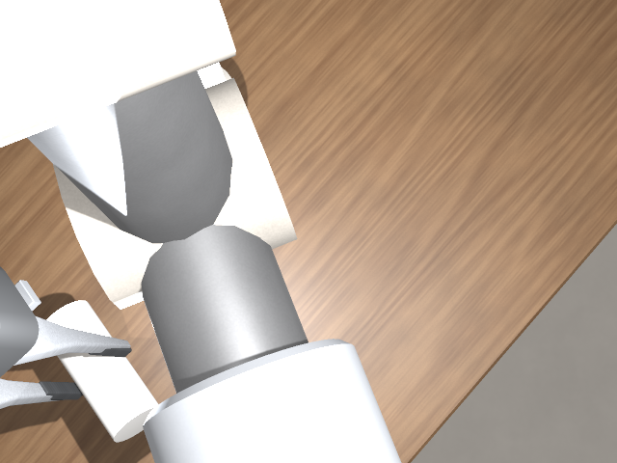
[request] How far back from the lens is the cylinder @ x=105, y=377?
a) 45.1 in
b) 4.9 in
c) 21.6 in
d) 10.3 in
[reply] c
[request] Out of pixel x=55, y=387 and pixel x=577, y=26, which is closer in?
a) pixel x=55, y=387
b) pixel x=577, y=26
[reply] a
[request] Range to pixel x=71, y=75?
a) 7.3 in
b) 3.7 in
[reply] a
[request] Less than 5 in from the camera: is that where pixel x=103, y=1 is?
a) Yes
b) No
[reply] b
[request] Looking at this photo, what's the depth of pixel x=437, y=332?
a) 4.6 in
b) 8.2 in
c) 26.7 in
d) 14.8 in
[reply] c
[request] I want to know how far pixel x=232, y=259 is from the cylinder @ x=105, y=377.
a) 5.2 in
b) 9.7 in
c) 2.8 in
d) 1.5 in
[reply] b
[request] Estimate the real-world distance between pixel x=375, y=233 and pixel x=577, y=26.
a) 17.3 in
b) 7.9 in
[reply] b
